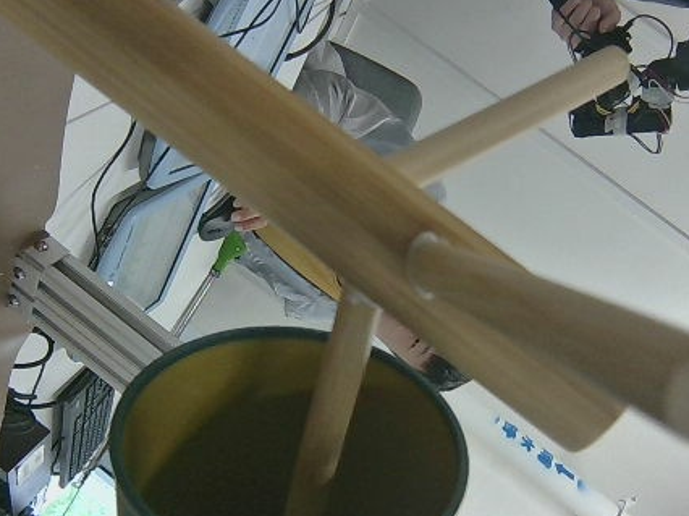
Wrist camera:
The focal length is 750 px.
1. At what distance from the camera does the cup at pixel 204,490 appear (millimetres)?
roughly 204 mm
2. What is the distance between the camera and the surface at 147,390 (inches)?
roughly 7.0 in
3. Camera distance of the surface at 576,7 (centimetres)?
roughly 112.1 cm
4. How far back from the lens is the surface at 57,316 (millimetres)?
roughly 552 mm
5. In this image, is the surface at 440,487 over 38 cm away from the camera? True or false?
false
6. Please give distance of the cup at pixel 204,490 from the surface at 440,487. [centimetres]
roughly 7.1 cm
